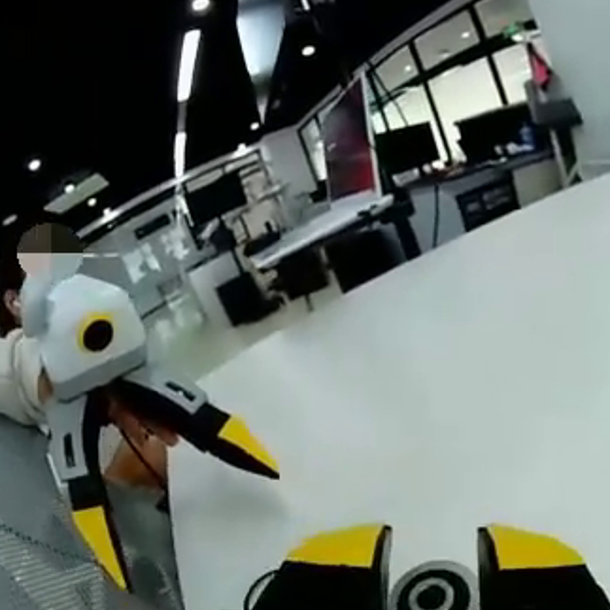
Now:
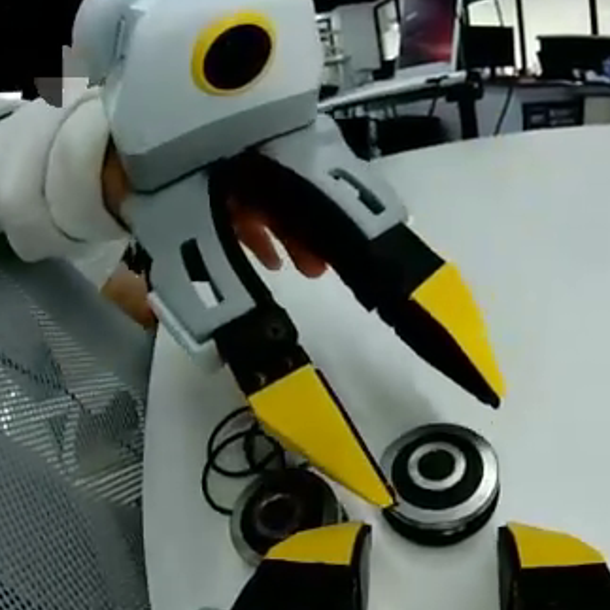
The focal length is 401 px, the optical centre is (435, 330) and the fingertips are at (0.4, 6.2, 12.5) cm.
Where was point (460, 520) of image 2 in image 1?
out of view
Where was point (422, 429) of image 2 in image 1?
[415, 571]
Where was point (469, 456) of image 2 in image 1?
[456, 586]
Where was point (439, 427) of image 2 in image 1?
[428, 567]
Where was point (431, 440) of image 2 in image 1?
[425, 578]
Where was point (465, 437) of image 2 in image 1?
[450, 570]
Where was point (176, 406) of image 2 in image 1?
[206, 560]
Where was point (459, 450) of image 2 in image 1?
[448, 583]
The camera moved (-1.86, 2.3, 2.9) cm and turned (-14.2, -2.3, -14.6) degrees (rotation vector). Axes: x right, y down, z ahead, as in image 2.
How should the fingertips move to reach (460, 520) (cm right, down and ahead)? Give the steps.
In image 1: out of view, so can't triangulate
Depth ≈ 11.7 cm
Right of the camera ≈ 0.8 cm
Down from the camera ≈ 6.0 cm
From the fingertips = (right, down, depth) - fingertips = (0.8, 6.0, 11.7) - (0.4, 6.2, 12.5) = (0.4, -0.2, -0.8) cm
Between the fingers? yes
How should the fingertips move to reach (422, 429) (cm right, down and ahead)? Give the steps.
In image 1: (415, 571)
Lens distortion: too large to triangulate
Depth ≈ 14.3 cm
Right of the camera = (x - centre x) * depth / focal length = (422 - 435) * 14.3 / 401 = -0.5 cm
Down from the camera = (y - centre y) * depth / focal length = (429 - 330) * 14.3 / 401 = 3.5 cm
From the fingertips = (right, down, depth) - fingertips = (-0.5, 3.5, 14.3) - (0.4, 6.2, 12.5) = (-0.9, -2.7, 1.8) cm
Between the fingers? no
